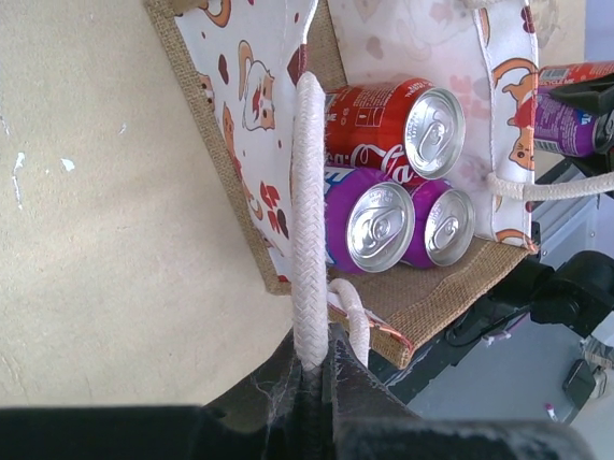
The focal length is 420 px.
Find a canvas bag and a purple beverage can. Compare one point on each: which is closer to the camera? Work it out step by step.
Canvas bag: at (240, 54), depth: about 20.6 cm
Purple beverage can: at (369, 209), depth: about 23.6 cm
Comparison: 20.6 < 23.6
Answer: canvas bag
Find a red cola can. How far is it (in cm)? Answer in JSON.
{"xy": [402, 129], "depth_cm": 23.7}
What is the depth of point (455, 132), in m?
0.26
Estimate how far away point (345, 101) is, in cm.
27.8
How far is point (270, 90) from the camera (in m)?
0.18
